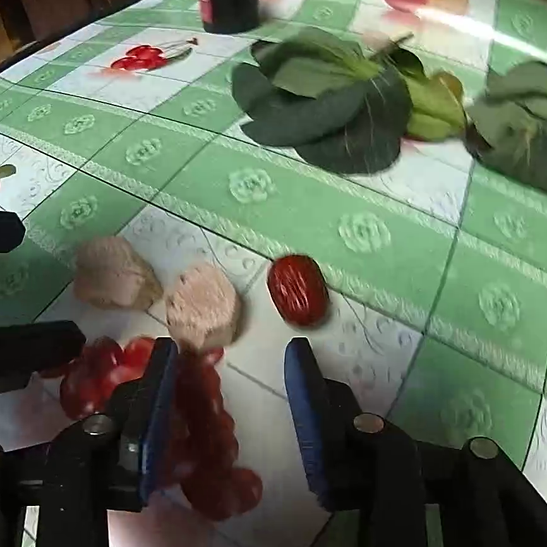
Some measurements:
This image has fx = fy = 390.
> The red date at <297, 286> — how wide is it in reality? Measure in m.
0.019 meters
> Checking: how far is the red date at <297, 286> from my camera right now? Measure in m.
0.131 meters
